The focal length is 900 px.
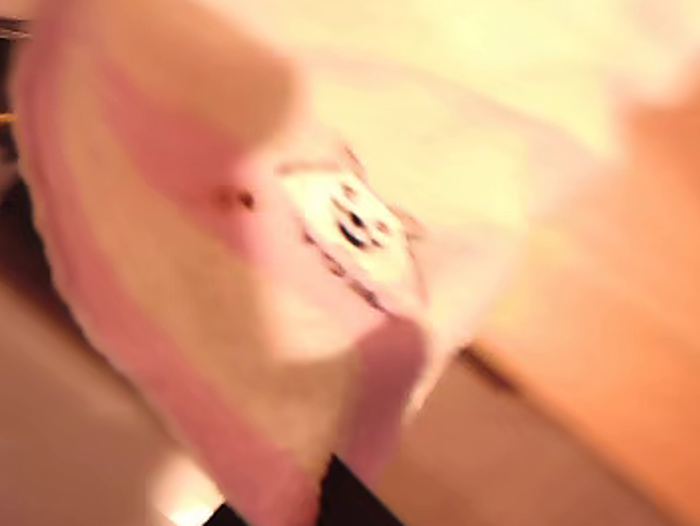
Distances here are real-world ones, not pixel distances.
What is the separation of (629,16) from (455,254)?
96 millimetres

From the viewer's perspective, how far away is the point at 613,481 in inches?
12.73

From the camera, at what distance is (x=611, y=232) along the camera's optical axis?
315mm

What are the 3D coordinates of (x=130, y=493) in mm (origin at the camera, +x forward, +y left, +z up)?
(309, 76, -80)

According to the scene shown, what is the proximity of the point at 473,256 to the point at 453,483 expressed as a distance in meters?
0.08

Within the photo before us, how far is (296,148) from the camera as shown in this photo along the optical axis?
11.48 inches

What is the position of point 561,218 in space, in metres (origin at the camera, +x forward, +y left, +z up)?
(0.313, -0.071, 0.015)

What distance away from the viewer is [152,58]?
287 millimetres

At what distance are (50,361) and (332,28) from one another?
0.483 feet

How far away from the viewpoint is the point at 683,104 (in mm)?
312

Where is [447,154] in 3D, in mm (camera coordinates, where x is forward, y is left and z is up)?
(306, -32, 36)

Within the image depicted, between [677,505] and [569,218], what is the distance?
0.11 m

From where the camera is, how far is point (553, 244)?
31.4cm

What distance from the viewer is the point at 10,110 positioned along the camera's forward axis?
0.30 meters

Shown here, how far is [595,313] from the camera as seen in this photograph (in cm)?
31.7

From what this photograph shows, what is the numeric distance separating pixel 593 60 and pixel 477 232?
6.8 centimetres

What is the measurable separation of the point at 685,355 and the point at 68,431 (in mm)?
213

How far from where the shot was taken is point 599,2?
307mm
